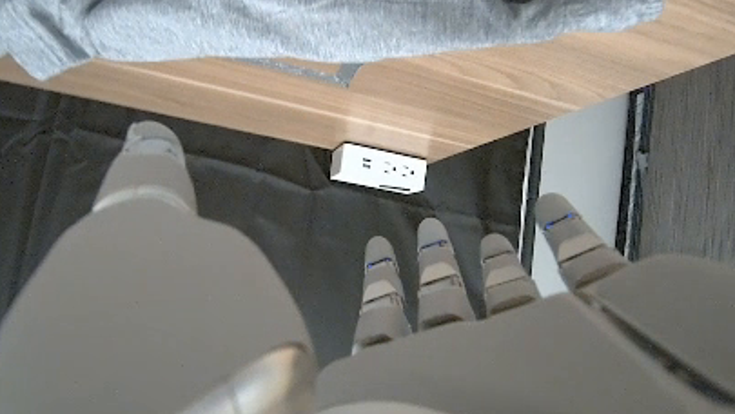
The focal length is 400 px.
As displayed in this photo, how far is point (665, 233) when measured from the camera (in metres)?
1.50

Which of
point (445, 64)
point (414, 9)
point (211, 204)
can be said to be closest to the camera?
point (414, 9)

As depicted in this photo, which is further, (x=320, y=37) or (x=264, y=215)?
(x=264, y=215)

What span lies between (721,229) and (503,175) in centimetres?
104.8

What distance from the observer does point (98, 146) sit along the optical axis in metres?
0.56

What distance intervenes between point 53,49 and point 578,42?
1.354 ft

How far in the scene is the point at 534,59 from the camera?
328 mm

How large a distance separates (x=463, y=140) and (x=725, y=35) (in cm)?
27.7

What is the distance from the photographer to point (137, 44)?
1.017 feet

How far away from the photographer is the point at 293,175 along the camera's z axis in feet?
2.11

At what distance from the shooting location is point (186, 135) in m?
0.60

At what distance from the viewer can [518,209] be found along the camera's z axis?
2.472 ft

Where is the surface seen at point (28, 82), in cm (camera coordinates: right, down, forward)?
(-47.6, -16.0, 52.3)

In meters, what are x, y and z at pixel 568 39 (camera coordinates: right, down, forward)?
(0.135, -0.104, 0.299)

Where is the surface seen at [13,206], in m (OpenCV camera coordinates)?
(-0.501, -0.002, 0.516)

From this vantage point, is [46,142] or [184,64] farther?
[46,142]

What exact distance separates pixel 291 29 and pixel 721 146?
5.273ft

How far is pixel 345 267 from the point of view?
2.139 ft

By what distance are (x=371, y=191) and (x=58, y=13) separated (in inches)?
18.42

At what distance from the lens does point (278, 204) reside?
63.1cm

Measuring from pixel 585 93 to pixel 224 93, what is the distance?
0.37 m

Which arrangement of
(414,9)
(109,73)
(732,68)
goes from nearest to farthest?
1. (414,9)
2. (109,73)
3. (732,68)

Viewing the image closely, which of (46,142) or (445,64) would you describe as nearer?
(445,64)
